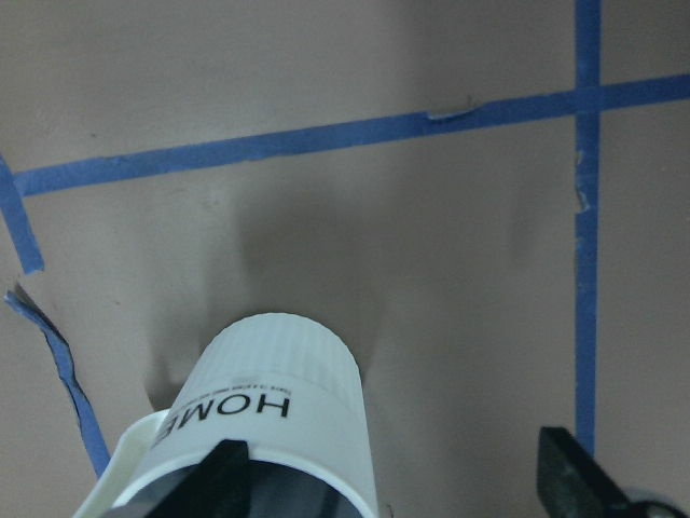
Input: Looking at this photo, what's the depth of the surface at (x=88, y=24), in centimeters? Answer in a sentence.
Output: The distance from the camera to the surface at (x=88, y=24) is 18.5 cm.
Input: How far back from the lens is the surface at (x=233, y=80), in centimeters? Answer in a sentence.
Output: The surface at (x=233, y=80) sits 19.3 cm from the camera.
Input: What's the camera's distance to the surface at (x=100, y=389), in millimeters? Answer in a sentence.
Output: Measured from the camera, the surface at (x=100, y=389) is 237 mm away.
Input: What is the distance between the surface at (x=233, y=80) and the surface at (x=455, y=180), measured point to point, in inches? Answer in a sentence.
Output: Between the surface at (x=233, y=80) and the surface at (x=455, y=180), the distance is 3.8 in.
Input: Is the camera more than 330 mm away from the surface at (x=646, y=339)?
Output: no
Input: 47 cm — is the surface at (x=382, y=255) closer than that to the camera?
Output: yes
